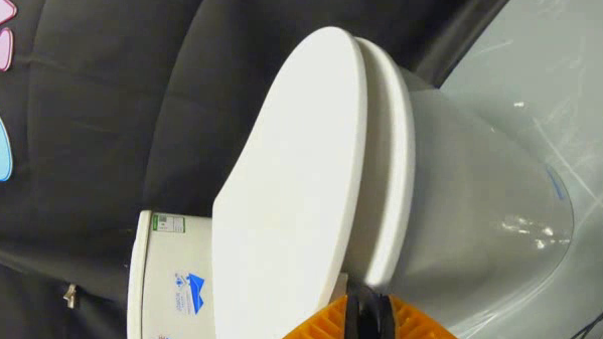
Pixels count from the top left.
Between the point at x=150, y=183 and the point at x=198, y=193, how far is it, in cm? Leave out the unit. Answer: 13.5
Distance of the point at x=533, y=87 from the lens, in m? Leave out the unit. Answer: 0.496
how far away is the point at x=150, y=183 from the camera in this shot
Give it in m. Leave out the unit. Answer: 0.759
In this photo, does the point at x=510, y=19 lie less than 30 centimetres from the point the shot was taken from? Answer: No.
